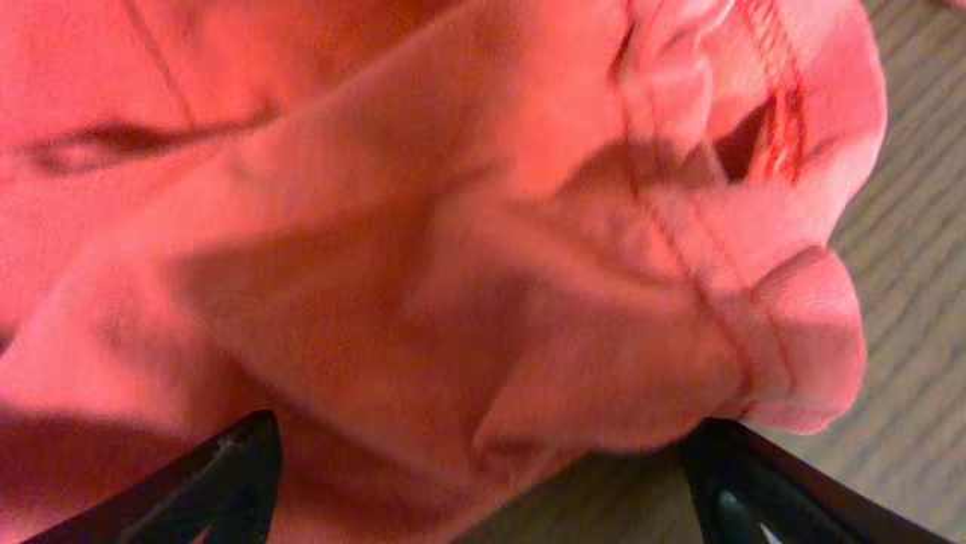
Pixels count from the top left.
1. Find: distance between gripper tips and the cloth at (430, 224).
The separation between the fingertips and the cloth measures 4.7 centimeters.
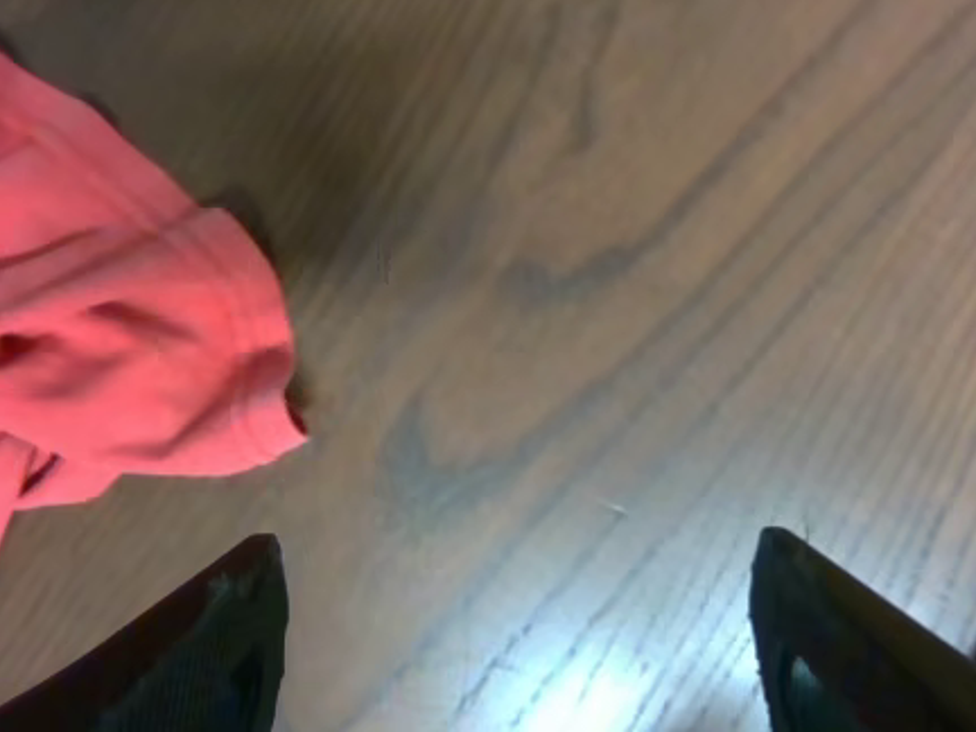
2. Find: distance between gripper tips and the cloth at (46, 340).
The separation between the fingertips and the cloth measures 19.5 centimeters.
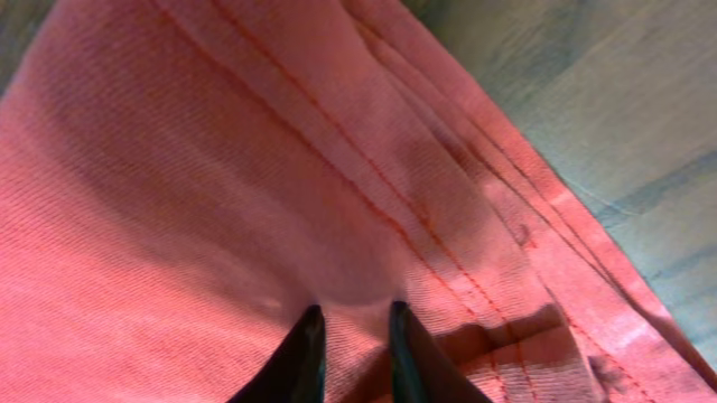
3. Find: distance between gripper tips and the cloth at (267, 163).
The separation between the fingertips and the cloth measures 5.0 centimeters.
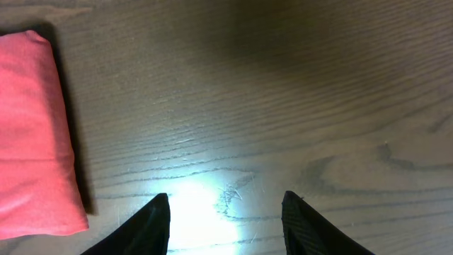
4. Find: distance between gripper tips and the cloth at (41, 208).
The separation between the fingertips and the cloth measures 20.0 centimeters.
